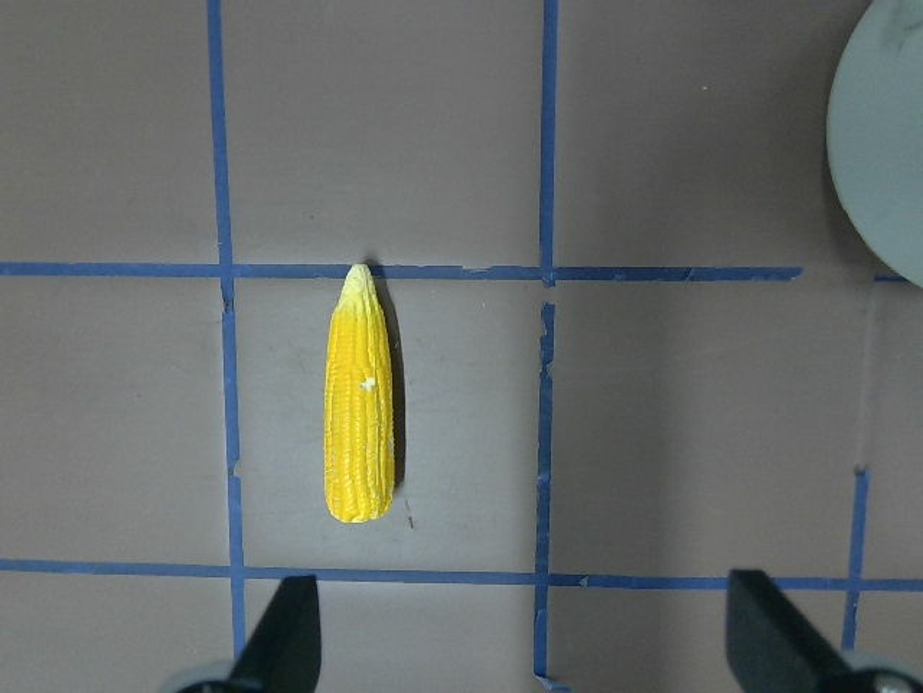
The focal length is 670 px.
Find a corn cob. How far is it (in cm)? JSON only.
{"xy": [356, 389], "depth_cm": 47.2}
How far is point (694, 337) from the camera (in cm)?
49.2
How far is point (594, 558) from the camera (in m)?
0.52
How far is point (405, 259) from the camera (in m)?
0.49
